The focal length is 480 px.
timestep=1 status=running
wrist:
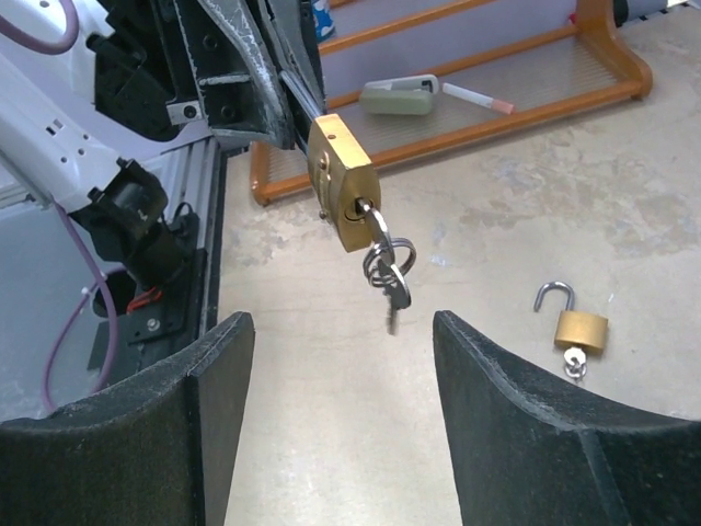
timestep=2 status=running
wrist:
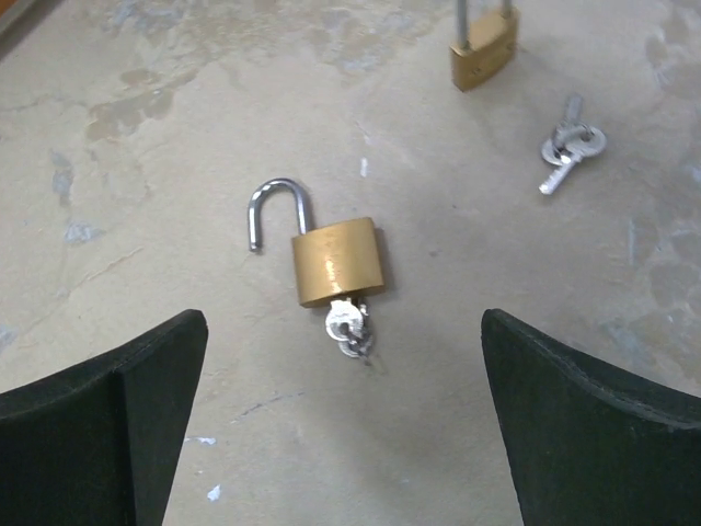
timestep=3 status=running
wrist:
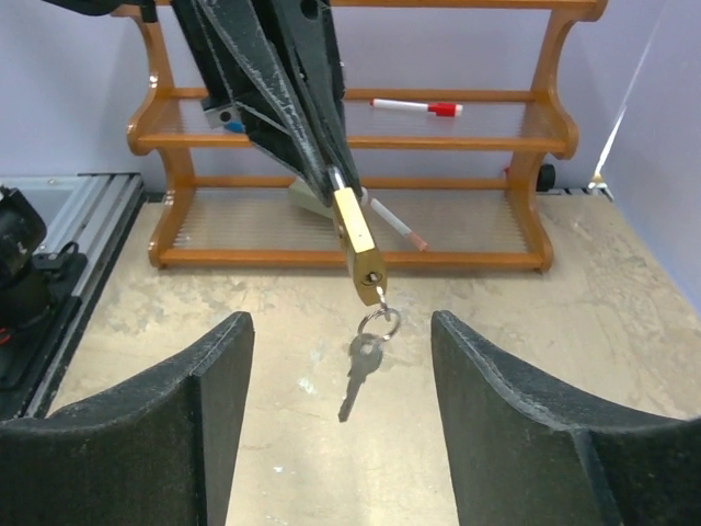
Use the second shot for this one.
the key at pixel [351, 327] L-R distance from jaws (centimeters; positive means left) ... -0.3
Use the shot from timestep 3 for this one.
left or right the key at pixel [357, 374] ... right
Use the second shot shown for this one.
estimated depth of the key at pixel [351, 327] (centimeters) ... 19.8
